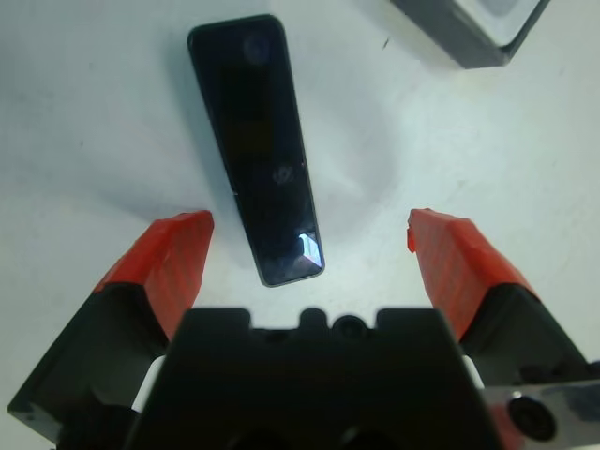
At what distance from the camera does point x=53, y=57 appear (cm)?
Answer: 8.0
At what distance from the camera does point x=383, y=41 appear (cm)?
Answer: 9.6
At what distance from the camera does point x=357, y=225 appear (cm)?
Answer: 12.7
At what distance from the camera does point x=547, y=241 appear (cm)?
Answer: 15.1
At what distance from the camera does point x=127, y=382 appear (cm)?
Answer: 7.0
At what distance from the camera does point x=50, y=66 appear (cm)?
Answer: 8.1
Estimate depth: point x=283, y=27. [cm]
Answer: 8.3
